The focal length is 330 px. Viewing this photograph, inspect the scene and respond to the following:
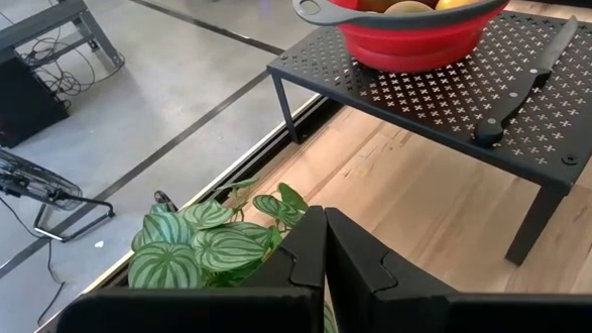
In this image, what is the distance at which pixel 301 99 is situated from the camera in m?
0.539

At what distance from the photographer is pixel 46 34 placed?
2.600 m

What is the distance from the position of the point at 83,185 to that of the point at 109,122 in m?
0.569

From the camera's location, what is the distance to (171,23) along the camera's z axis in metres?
3.154

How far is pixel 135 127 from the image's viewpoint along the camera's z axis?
2.150 metres

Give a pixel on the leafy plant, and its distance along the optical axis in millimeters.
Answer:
[205,242], 254 millimeters

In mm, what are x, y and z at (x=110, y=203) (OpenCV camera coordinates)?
(-987, 195, 1710)

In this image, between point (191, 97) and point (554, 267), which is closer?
point (554, 267)

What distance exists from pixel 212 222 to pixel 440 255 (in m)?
0.239

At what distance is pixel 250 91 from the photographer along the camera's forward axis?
2.152 m

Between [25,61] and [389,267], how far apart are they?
295.5 cm

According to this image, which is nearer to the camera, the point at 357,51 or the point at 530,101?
the point at 530,101

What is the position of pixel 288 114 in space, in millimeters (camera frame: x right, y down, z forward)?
(-10, -72, 453)

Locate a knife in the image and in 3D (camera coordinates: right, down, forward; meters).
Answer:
(531, 82), at (0.203, -0.072, 0.282)

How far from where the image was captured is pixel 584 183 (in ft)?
1.203

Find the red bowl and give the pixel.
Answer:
(410, 31)

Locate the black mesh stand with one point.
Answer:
(531, 127)

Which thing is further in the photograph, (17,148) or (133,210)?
(17,148)

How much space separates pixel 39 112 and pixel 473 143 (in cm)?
288.6

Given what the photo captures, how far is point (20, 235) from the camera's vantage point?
5.552ft

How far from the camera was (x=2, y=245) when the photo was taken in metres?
1.669
